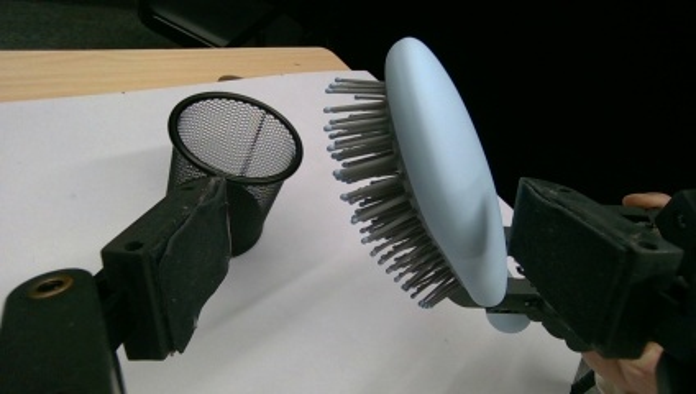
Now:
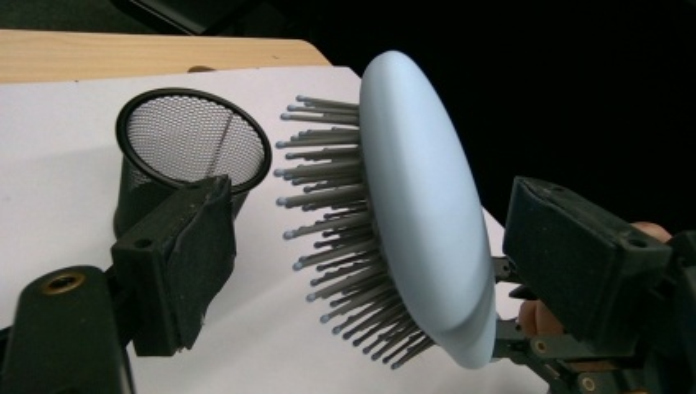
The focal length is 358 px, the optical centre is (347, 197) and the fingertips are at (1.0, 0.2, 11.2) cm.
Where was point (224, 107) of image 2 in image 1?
[257, 108]
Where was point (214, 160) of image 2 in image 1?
[250, 154]
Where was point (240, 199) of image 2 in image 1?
[276, 189]
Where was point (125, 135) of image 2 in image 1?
[177, 134]
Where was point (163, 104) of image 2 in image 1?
[205, 106]
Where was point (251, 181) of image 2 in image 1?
[287, 171]
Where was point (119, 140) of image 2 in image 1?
[171, 138]
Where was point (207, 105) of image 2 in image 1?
[243, 107]
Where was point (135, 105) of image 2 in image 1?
[182, 108]
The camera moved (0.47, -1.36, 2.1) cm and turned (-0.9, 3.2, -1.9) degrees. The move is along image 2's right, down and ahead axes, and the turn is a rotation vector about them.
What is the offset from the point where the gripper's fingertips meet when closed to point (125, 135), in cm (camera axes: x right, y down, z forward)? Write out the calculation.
Match in image 1: (177, 134)
Lens distortion: small
With the camera's turn undone = (177, 134) rotated by (0.9, -3.2, 1.9) degrees = (154, 120)
Shift in x = 154 - 125 = 29 px
Pixels from centre = 154 - 347 = -193 px
Depth = (focal length · move right - pixels from centre · move ahead) / shift = (358 · 0.47 - (-193) · 2.1) / 29 = (168.26 - (-405.3)) / 29 = 573.56 / 29 = 19.8 cm
Right of the camera = (x - centre x) · depth / focal length = (125 - 347) · 19.8 / 358 = -12.3 cm
Down from the camera = (y - centre y) · depth / focal length = (135 - 197) · 19.8 / 358 = -3.4 cm
From the fingertips = (right, down, depth) - fingertips = (-12.3, -3.4, 19.8) - (1.0, 0.2, 11.2) = (-13.3, -3.6, 8.6) cm
Between the fingers? no
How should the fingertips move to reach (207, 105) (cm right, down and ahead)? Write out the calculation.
Match in image 1: (243, 107)
Lens distortion: small
With the camera's turn undone = (243, 107) rotated by (0.9, -3.2, 1.9) degrees = (224, 96)
Shift in x = 224 - 207 = 17 px
Pixels from centre = 224 - 347 = -123 px
Depth = (focal length · move right - pixels from centre · move ahead) / shift = (358 · 0.47 - (-123) · 2.1) / 17 = (168.26 - (-258.3)) / 17 = 426.56 / 17 = 25.1 cm
Right of the camera = (x - centre x) · depth / focal length = (207 - 347) · 25.1 / 358 = -9.8 cm
Down from the camera = (y - centre y) · depth / focal length = (105 - 197) · 25.1 / 358 = -6.5 cm
From the fingertips = (right, down, depth) - fingertips = (-9.8, -6.5, 25.1) - (1.0, 0.2, 11.2) = (-10.8, -6.7, 13.9) cm
Between the fingers? no
